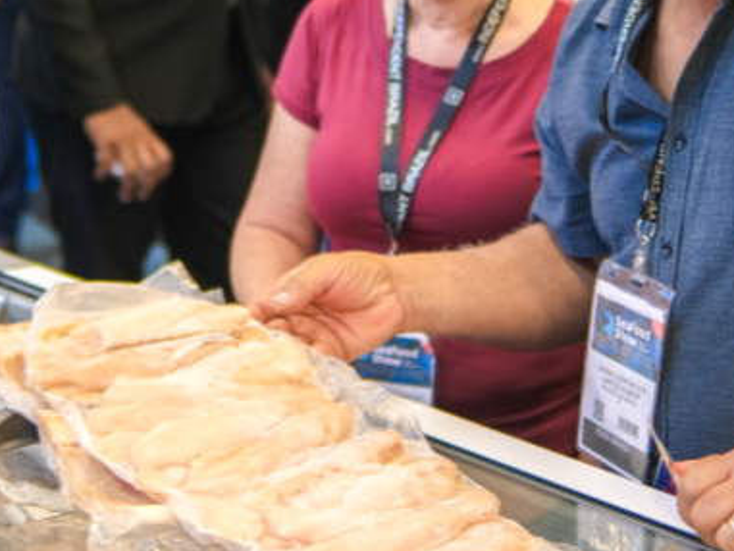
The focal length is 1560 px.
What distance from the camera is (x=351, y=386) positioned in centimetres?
169

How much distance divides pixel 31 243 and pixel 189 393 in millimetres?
4737

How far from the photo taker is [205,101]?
376 cm

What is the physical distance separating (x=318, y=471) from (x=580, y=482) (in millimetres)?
280

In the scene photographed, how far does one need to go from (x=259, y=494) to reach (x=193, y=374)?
0.80ft

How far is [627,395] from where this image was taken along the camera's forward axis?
5.87 ft

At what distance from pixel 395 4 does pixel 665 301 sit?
968mm

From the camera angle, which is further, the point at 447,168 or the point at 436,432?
the point at 447,168

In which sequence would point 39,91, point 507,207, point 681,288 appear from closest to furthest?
point 681,288 → point 507,207 → point 39,91

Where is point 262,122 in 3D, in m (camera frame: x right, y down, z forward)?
(-0.26, -0.38, 3.89)

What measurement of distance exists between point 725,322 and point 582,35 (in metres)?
0.43

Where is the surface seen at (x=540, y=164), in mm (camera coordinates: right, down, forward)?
(253, -165, 2350)

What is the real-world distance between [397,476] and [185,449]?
196 mm

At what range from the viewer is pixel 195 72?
148 inches

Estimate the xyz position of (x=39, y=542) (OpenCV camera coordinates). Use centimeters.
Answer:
(-29, 23, 136)

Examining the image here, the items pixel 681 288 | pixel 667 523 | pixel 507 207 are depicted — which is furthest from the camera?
pixel 507 207

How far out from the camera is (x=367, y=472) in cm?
141

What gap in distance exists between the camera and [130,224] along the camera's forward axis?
377 cm

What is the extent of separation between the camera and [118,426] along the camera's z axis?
149cm

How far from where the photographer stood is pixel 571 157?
6.43ft

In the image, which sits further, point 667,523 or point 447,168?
point 447,168

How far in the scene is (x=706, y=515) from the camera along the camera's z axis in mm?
1404

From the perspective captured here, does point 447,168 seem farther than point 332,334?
Yes
